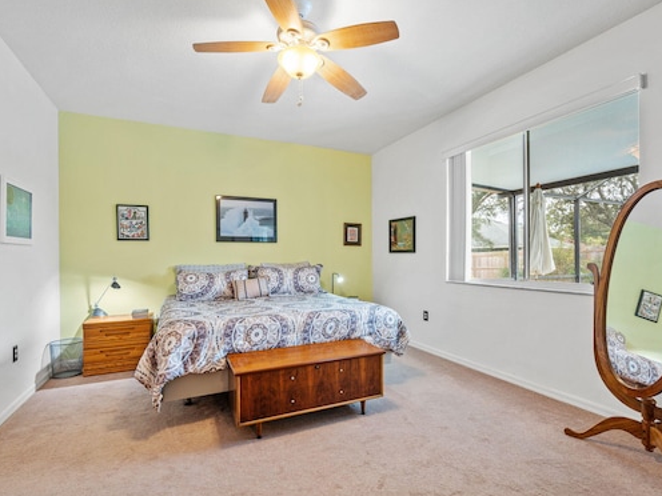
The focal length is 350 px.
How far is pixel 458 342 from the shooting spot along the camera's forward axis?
3.56m

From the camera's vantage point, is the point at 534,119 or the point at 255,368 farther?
the point at 534,119

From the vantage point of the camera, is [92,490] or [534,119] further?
[534,119]

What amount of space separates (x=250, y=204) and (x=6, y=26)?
8.29ft

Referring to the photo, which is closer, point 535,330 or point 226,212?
point 535,330

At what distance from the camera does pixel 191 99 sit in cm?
339

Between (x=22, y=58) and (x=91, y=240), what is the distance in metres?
1.72

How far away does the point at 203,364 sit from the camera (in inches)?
91.1

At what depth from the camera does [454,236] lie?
373 cm

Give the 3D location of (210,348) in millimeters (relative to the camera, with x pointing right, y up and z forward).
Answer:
(-819, -688, 2353)

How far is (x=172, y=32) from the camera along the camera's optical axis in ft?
7.93

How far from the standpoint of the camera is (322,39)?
2.10m

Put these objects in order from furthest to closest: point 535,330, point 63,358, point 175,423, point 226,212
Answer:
1. point 226,212
2. point 63,358
3. point 535,330
4. point 175,423

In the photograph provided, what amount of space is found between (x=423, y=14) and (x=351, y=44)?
0.53 metres

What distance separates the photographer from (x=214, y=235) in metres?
4.26

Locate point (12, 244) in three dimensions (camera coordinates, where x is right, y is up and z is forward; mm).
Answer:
(-2328, 20, 2574)

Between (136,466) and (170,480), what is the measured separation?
0.27m

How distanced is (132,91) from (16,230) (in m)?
1.53

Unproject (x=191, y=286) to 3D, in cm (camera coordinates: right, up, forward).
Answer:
(-146, -40, 365)

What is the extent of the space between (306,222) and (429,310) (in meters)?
1.97

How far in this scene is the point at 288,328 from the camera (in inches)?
103

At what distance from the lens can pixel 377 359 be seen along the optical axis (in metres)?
2.45

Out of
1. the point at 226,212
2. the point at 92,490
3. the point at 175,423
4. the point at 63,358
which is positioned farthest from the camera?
the point at 226,212
